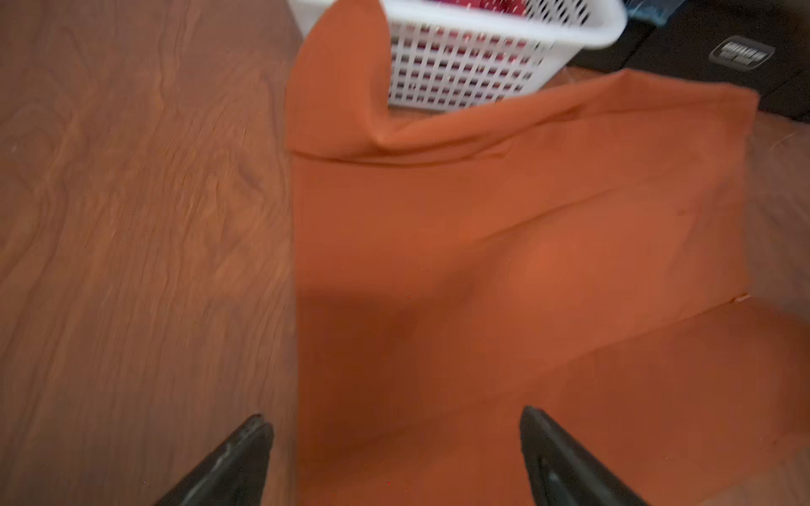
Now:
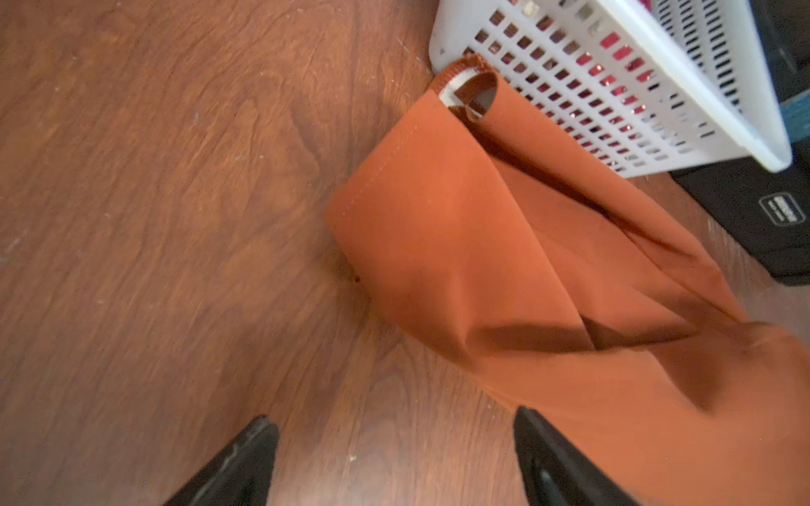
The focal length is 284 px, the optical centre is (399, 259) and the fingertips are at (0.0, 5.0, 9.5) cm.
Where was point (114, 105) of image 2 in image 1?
[139, 207]
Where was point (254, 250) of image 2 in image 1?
[230, 261]
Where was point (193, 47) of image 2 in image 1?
[173, 157]
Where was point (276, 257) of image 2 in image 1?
[245, 260]
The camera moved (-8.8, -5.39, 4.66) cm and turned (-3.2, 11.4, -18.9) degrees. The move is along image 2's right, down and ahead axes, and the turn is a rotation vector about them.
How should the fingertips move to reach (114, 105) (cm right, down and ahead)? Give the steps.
Match in image 1: (139, 207)
Lens distortion: small
With the camera's turn undone = (139, 207) rotated by (3.2, -11.4, 18.9) degrees = (49, 61)
Shift in x = 49 - 114 = -65 px
Pixels from centre = 49 - 399 = -350 px
Depth = (focal length * move right - pixels from centre * move ahead) / shift = (284 * (-8.8) - (-350) * 4.66) / (-65) = (-2499.2 - (-1631)) / (-65) = -868.2 / (-65) = 13.4 cm
Right of the camera ≈ -13.5 cm
Down from the camera ≈ -6.9 cm
From the fingertips = (right, down, depth) - fingertips = (-13.5, -6.9, 13.4) - (0.0, 5.0, 9.5) = (-13.5, -11.9, 3.9) cm
Between the fingers? no
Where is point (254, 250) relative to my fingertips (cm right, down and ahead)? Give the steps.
Match in image 1: (230, 261)
Lens distortion: small
With the camera's turn undone = (230, 261) rotated by (3.2, -11.4, 18.9) degrees = (155, 170)
Shift in x = 155 - 254 = -99 px
Pixels from centre = 155 - 399 = -244 px
Depth = (focal length * move right - pixels from centre * move ahead) / shift = (284 * (-8.8) - (-244) * 4.66) / (-99) = (-2499.2 - (-1137.04)) / (-99) = -1362.16 / (-99) = 13.8 cm
Right of the camera = (x - centre x) * depth / focal length = (254 - 399) * 13.8 / 284 = -7.0 cm
Down from the camera = (y - centre y) * depth / focal length = (250 - 259) * 13.8 / 284 = -0.4 cm
From the fingertips = (right, down, depth) - fingertips = (-7.0, -0.4, 13.8) - (0.0, 5.0, 9.5) = (-7.0, -5.4, 4.3) cm
Between the fingers? no
